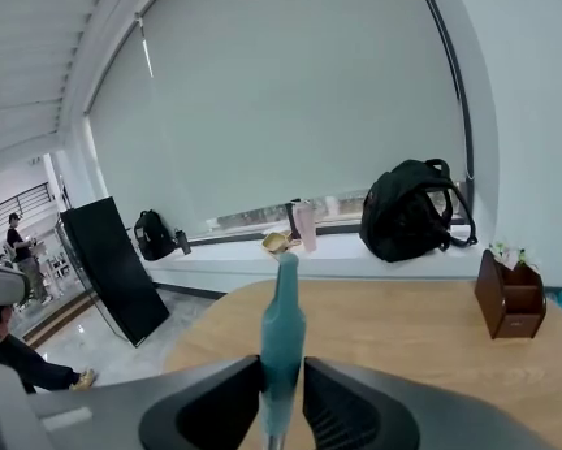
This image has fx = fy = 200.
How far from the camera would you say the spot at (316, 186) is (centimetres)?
100.3cm.
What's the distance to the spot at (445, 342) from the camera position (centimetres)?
Roughly 25.5cm from the viewpoint.
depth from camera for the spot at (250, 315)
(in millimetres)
Its depth is about 500mm.
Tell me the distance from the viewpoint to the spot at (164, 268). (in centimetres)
Roughly 170.9cm from the viewpoint.
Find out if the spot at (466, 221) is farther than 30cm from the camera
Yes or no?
Yes.
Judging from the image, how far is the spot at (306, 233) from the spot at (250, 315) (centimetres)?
The distance is about 54.3cm.
